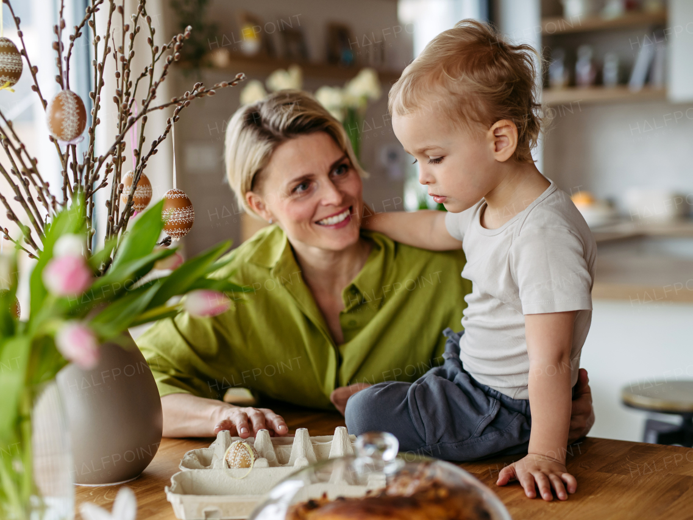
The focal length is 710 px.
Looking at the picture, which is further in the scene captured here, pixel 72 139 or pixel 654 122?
pixel 654 122

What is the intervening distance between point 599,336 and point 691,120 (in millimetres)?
2433

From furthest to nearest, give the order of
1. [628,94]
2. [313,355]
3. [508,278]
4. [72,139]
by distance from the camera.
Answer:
[628,94] → [313,355] → [508,278] → [72,139]

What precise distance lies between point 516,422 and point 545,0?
13.7ft

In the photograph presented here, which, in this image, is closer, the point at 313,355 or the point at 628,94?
the point at 313,355

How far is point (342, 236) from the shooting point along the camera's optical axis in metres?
1.46

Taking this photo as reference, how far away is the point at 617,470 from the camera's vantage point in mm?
1018

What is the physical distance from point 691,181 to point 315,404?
12.9 ft

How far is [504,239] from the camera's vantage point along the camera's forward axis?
1093mm

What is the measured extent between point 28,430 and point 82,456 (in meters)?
0.30

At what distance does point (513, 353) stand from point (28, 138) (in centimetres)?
207

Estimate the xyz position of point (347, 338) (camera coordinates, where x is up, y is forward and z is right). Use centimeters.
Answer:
(-16, 149, 0)

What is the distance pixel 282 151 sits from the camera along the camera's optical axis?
58.7 inches

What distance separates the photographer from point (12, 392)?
607mm

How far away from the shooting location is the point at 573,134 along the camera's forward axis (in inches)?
196

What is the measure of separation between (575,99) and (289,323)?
3486mm

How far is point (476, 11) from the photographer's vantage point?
4.66 metres

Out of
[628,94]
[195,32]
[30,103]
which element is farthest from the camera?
[628,94]

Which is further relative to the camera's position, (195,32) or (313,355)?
(195,32)

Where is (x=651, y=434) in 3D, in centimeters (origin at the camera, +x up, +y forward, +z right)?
(-57, 232, 99)

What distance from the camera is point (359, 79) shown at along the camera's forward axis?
327cm

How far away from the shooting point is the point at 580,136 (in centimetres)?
494

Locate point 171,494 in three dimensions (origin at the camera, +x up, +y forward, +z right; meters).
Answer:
(-0.28, 0.85, -0.21)
